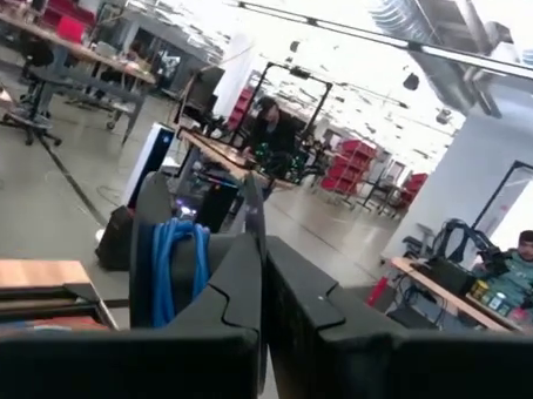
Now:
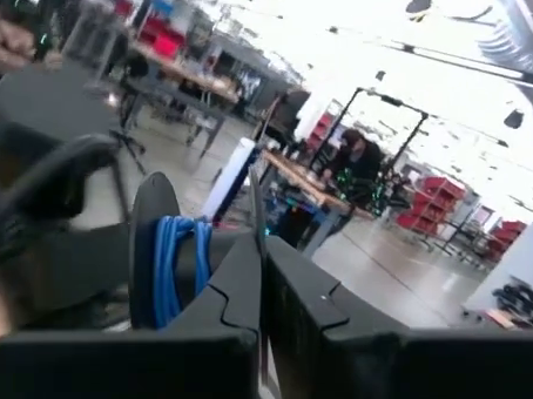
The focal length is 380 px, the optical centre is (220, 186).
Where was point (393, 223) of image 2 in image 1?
[318, 187]
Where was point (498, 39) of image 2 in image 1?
[388, 10]
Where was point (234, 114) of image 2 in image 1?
[157, 93]
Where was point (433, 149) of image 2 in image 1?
[349, 114]
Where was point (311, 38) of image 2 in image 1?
[223, 12]
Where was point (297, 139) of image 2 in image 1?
[216, 116]
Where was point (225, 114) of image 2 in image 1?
[146, 95]
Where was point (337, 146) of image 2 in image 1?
[255, 120]
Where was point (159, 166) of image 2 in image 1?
[78, 156]
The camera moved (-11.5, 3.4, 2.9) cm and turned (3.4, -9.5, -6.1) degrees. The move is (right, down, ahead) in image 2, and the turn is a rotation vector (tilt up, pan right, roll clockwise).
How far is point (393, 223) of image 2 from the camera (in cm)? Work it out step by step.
Same point in image 1: (318, 187)
Lens distortion: small
Without the rotation = (318, 187) rotated by (-3.4, 9.5, 6.1) degrees = (387, 225)
Parallax in x = 387 - 393 = -6 px, too small to triangulate
Depth by eye: about 580.0 cm
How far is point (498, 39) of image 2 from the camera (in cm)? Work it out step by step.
Same point in image 1: (388, 10)
Lens distortion: small
Without the rotation = (388, 10) rotated by (-3.4, 9.5, 6.1) degrees = (483, 45)
Parallax in x = 483 - 498 = -15 px
Pixels from centre = 483 - 220 = 263 px
Depth = (focal length * move right - pixels from centre * move ahead) / parallax = (380 * (-11.5) - 263 * 2.9) / (-15) = (-4370 - 762.7) / (-15) = -5132.7 / (-15) = 342.2 cm
